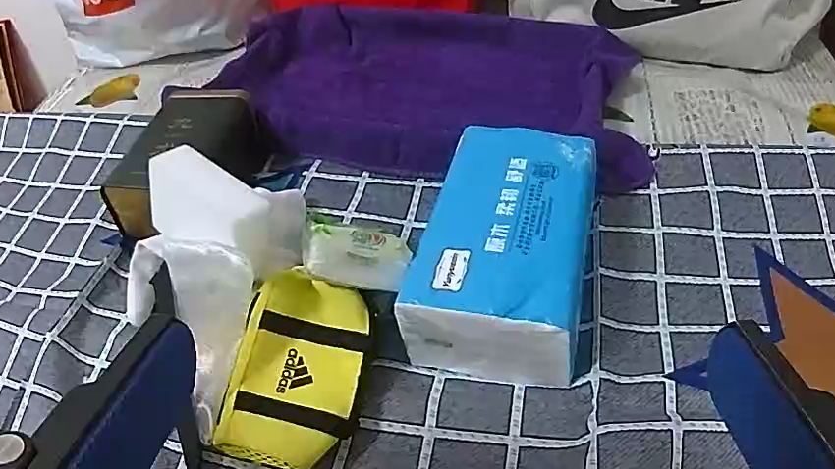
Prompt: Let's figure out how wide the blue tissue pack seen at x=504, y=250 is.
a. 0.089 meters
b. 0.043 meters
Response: a

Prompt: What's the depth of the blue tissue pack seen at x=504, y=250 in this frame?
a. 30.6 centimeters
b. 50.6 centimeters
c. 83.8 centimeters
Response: a

